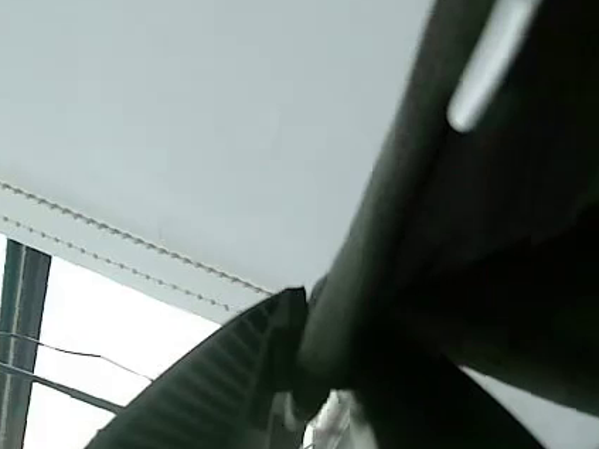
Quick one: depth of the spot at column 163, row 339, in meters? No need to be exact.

2.65 meters.

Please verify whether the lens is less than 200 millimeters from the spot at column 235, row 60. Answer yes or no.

No.

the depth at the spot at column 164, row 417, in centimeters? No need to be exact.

10 centimeters.

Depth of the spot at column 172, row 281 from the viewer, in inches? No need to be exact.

24 inches.

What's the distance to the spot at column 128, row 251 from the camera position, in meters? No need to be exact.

0.61 meters.

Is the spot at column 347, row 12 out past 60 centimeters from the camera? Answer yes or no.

No.

